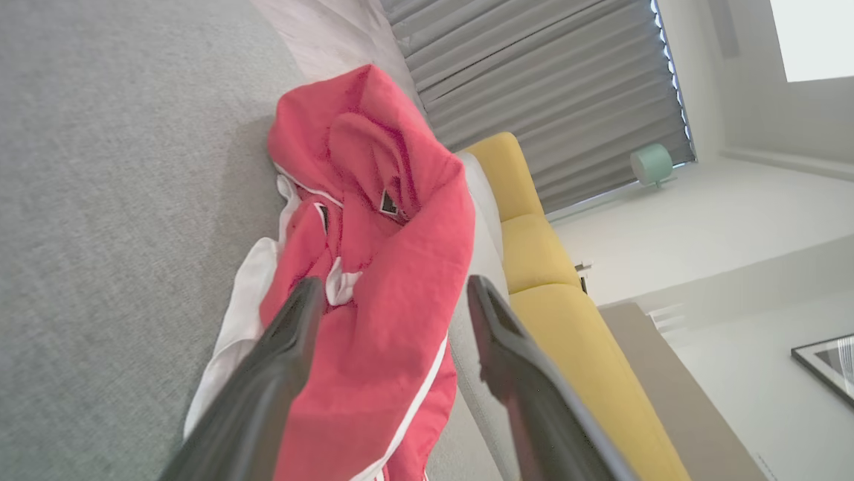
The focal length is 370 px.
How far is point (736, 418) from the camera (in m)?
1.268
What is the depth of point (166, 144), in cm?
18.6
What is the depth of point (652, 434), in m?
0.844
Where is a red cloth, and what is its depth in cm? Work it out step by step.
Position in the image: (357, 148)
Endpoints: (357, 474), (376, 68)
Size in the image = sqrt((376 - 357)**2 + (474 - 68)**2) = 406 px
Actual size ~ 20.6 cm
Distance from the camera = focal length * actual size / size in the image = 370 * 20.6 / 406 = 18.8 cm
